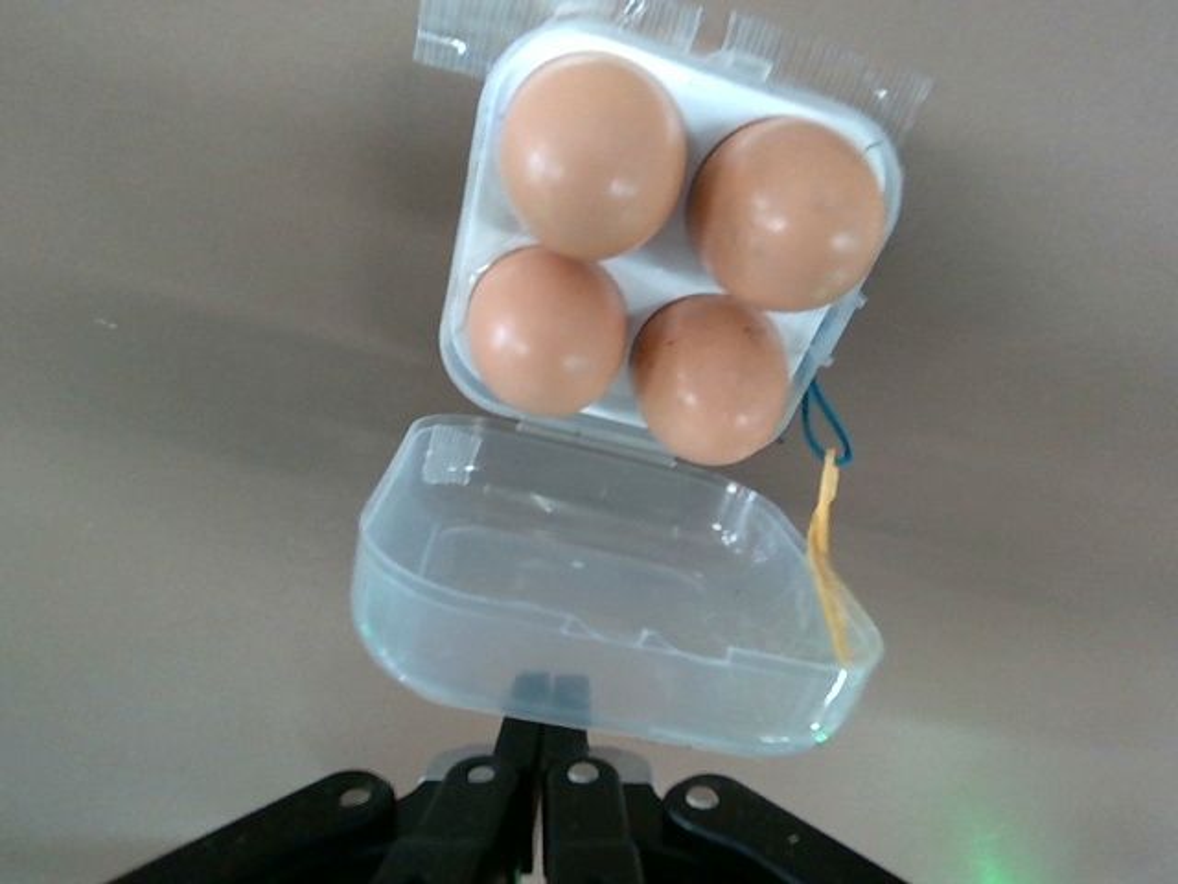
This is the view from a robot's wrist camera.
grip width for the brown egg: 4.1 centimeters
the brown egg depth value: 14.9 centimeters
